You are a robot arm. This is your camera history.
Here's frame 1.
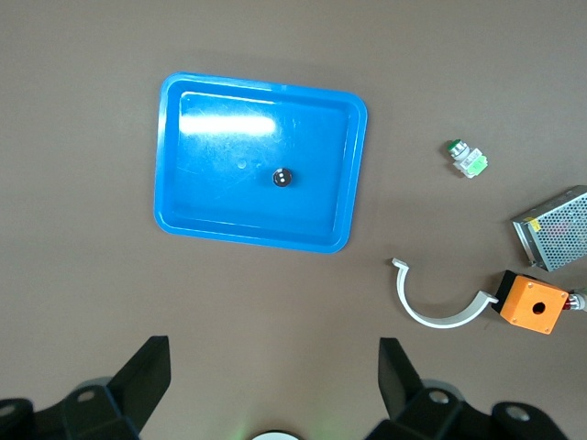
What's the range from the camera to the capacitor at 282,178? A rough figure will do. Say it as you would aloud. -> five hundred sixty-eight millimetres
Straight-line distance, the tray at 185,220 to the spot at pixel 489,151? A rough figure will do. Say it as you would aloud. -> five hundred thirty-four millimetres
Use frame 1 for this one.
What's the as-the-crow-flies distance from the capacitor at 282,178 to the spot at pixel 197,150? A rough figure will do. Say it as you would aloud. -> one hundred sixty-one millimetres
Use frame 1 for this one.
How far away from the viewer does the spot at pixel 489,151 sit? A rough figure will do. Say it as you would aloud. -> five hundred ninety-six millimetres
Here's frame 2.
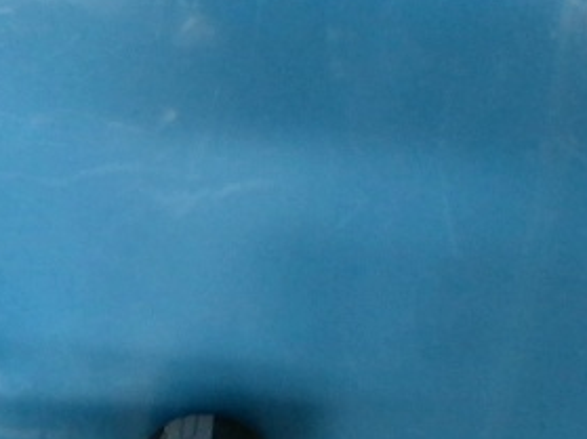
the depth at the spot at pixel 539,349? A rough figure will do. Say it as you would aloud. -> one hundred sixty-eight millimetres
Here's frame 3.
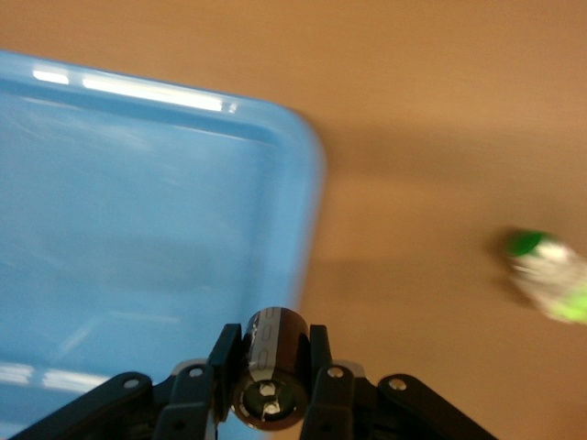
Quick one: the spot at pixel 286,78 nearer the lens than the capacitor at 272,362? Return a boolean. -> false
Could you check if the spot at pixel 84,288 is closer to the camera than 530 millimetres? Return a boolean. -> true
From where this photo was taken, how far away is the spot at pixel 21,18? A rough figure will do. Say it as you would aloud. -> two hundred four millimetres
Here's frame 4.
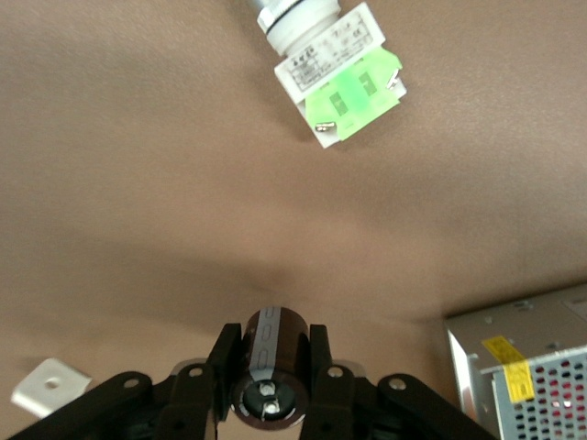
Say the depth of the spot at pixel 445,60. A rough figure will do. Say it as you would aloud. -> one hundred forty-six millimetres
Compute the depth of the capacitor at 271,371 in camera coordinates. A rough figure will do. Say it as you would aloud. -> one hundred twenty-five millimetres
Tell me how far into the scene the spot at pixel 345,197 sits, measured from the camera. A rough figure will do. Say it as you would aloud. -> one hundred sixty-five millimetres
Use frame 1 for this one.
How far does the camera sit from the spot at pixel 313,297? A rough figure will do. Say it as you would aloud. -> six hundred fifty-two millimetres
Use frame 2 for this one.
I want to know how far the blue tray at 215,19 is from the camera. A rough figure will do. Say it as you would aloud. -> one hundred forty-seven millimetres
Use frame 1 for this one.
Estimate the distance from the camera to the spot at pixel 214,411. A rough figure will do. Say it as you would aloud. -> seven hundred two millimetres
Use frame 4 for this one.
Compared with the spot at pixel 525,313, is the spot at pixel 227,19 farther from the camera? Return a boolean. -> false
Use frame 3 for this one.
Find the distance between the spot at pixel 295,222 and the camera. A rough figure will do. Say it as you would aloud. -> two hundred thirty millimetres
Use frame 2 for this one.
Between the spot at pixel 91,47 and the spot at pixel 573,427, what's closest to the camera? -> the spot at pixel 91,47
